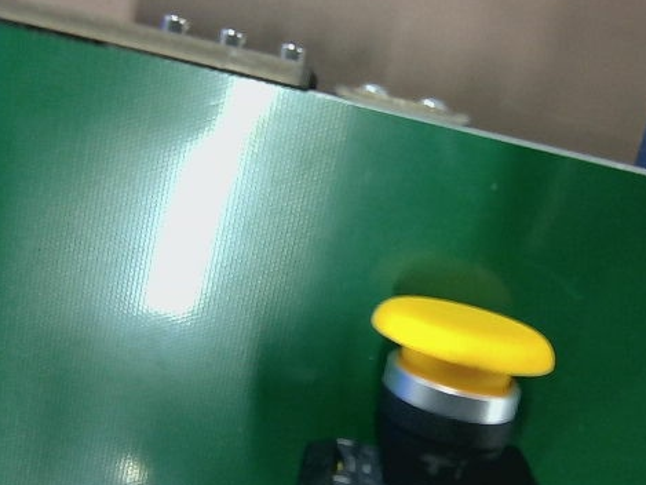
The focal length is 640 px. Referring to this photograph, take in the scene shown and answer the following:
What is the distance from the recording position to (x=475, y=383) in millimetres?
133

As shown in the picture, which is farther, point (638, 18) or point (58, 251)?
point (638, 18)

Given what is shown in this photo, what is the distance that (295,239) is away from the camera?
0.155m

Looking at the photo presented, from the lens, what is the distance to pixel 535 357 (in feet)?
0.442

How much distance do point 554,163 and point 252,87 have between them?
0.239 ft

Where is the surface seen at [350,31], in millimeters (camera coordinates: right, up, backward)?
(9, 70, -213)

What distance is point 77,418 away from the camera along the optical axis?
16.5cm

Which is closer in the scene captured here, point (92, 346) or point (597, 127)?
point (92, 346)

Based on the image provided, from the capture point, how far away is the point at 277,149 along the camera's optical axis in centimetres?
15.2

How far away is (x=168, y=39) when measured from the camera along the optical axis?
0.150 m

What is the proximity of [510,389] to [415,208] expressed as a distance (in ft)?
0.154

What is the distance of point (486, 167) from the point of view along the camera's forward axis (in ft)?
0.489

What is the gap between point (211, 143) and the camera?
15.3 cm

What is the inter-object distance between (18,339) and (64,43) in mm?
72

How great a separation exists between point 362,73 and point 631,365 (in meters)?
0.124

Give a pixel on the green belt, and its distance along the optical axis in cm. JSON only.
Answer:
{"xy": [192, 229], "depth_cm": 15.6}

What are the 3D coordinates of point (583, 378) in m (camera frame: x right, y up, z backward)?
(0.065, -0.034, -0.155)

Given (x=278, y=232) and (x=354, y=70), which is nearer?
(x=278, y=232)
